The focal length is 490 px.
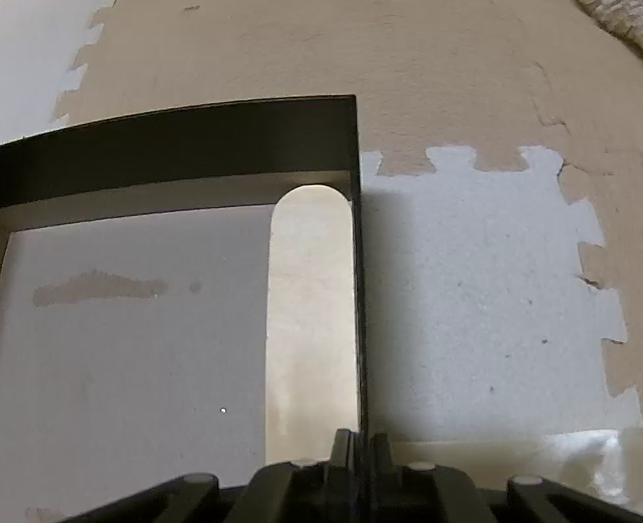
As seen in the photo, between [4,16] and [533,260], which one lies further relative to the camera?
[4,16]

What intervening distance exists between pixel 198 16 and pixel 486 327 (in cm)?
27.1

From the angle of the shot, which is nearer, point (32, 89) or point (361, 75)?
point (361, 75)

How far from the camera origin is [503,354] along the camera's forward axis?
0.616 feet

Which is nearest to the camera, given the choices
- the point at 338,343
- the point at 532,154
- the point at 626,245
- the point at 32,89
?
the point at 338,343

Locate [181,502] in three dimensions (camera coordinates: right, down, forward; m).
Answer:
(-0.026, 0.041, 0.076)

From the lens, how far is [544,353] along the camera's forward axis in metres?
0.186

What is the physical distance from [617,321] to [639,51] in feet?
0.678

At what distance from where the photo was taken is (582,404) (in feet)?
0.576

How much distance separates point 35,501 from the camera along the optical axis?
174 millimetres

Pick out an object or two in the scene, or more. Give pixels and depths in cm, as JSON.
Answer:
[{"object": "black box", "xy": [143, 137], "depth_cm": 18.0}]

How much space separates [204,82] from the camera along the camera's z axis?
10.52 inches

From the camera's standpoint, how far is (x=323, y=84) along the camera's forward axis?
257mm

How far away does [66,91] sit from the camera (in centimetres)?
28.3

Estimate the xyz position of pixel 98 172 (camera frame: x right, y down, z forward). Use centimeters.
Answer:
(-9.8, -4.1, 19.7)

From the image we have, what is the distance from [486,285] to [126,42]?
0.280 metres

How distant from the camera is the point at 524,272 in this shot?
0.202 m

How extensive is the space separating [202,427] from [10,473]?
4.14 inches
